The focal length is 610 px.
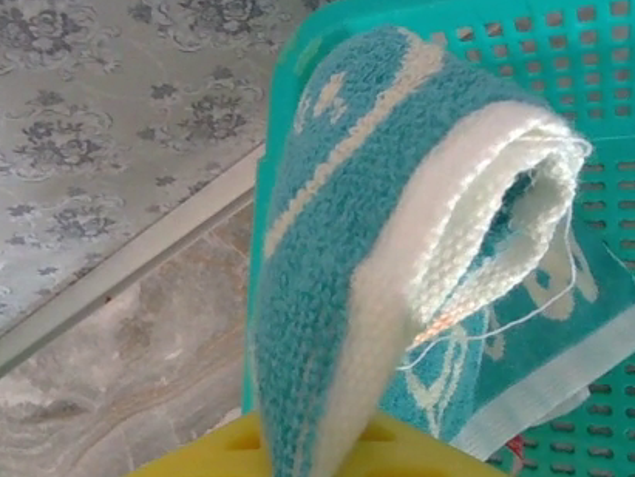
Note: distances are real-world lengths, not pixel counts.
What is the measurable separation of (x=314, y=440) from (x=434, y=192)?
3.0 centimetres

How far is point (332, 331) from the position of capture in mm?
66

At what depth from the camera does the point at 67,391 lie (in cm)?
41.5

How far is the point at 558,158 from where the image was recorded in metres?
0.077

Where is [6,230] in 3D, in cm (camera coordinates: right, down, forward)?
(-18.6, -0.5, 35.5)

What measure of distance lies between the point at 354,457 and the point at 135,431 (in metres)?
0.343

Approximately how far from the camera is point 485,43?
0.759 ft

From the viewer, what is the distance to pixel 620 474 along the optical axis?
26.2 centimetres

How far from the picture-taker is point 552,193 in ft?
0.281

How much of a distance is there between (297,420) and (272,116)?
182 millimetres

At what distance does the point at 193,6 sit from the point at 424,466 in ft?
0.798

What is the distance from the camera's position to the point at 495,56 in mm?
238

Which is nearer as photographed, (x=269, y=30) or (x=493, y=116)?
(x=493, y=116)

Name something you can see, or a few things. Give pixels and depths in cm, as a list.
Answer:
- wall (33, 73): 25.9 cm
- towel (343, 304): 6.6 cm

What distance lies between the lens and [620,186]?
277 millimetres

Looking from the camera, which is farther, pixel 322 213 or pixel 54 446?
pixel 54 446

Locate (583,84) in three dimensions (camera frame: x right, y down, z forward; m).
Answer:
(0.109, -0.064, 0.248)

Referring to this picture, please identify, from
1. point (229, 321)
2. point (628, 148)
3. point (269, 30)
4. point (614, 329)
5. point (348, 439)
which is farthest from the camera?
point (229, 321)
